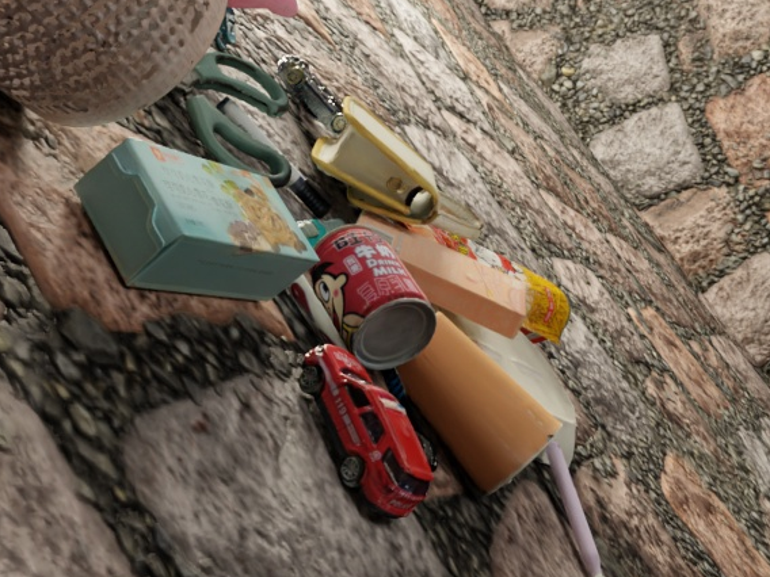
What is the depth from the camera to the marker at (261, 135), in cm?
103.7
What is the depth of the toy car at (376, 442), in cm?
78.5
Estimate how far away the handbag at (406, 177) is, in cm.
114.3
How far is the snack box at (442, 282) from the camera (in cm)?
105.1
